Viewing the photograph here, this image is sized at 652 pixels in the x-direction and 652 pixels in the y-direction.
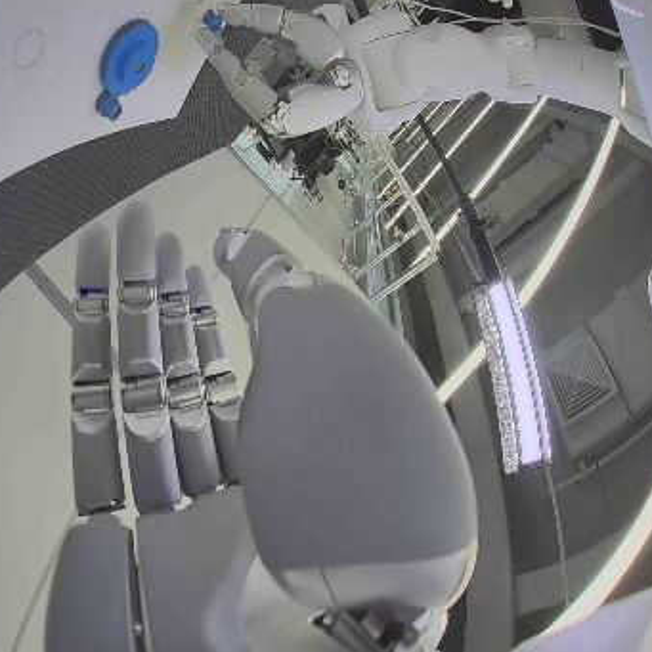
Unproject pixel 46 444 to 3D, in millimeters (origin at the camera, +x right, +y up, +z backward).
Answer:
(-918, -334, -482)

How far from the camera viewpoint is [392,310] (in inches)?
95.55

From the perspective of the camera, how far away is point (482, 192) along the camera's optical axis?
2.53m

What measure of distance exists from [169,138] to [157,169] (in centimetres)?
6.2

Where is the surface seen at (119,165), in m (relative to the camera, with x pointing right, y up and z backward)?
(-0.261, 0.176, -0.237)

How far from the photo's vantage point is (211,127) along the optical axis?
0.44 metres

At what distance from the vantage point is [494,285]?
59.5 centimetres

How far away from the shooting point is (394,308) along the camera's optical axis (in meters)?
2.41

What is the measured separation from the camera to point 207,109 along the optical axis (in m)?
0.36

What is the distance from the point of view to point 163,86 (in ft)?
0.69

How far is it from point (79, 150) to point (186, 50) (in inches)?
5.94

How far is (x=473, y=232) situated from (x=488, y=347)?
10.06 inches

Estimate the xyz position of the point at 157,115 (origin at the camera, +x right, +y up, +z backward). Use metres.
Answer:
(-0.208, 0.228, -0.244)

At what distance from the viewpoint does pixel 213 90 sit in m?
0.33

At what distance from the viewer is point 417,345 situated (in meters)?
2.32

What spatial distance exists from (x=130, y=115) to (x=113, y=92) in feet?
0.25

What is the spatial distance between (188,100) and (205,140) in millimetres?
195
